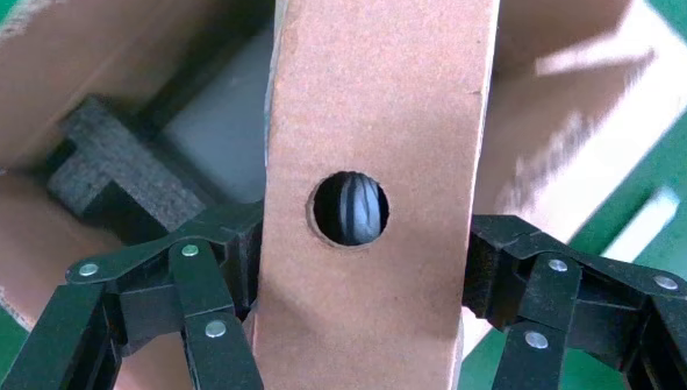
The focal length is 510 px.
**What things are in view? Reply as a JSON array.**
["cardboard box held in the gripper", "open cardboard box", "black gripper fingers", "dark grey foam-like piece", "green surface", "white object at the right"]

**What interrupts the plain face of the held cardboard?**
A round hole is cut through it, with something pale and dark-striped visible inside.

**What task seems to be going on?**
The gripper seems to be moving a small cardboard box into or out of a larger open box.

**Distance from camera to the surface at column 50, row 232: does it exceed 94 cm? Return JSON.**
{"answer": false}

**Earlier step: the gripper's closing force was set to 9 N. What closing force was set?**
9 N

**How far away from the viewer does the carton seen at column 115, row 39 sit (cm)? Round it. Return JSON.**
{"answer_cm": 39}

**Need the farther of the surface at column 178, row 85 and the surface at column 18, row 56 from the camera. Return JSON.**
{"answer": "surface at column 178, row 85"}

